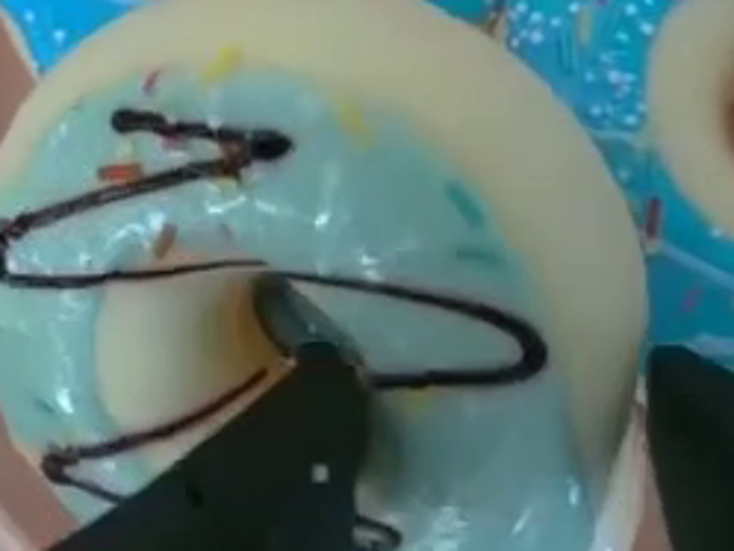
Euclidean the top donut at (470, 213)–pixel (411, 190) (meters):
0.006
Euclidean pixel (125, 33)–pixel (184, 75) (meters):
0.011
Euclidean pixel (676, 543)–pixel (526, 234) (meters):
0.036
Euclidean pixel (337, 272)–pixel (81, 139) (meters):
0.032
measured depth of pixel (337, 272) (meters):
0.096
the top donut at (470, 213) camera distance (meters):
0.092
pixel (676, 543) distance from viewpoint (meters):
0.099
range to pixel (526, 234) (meters):
0.093
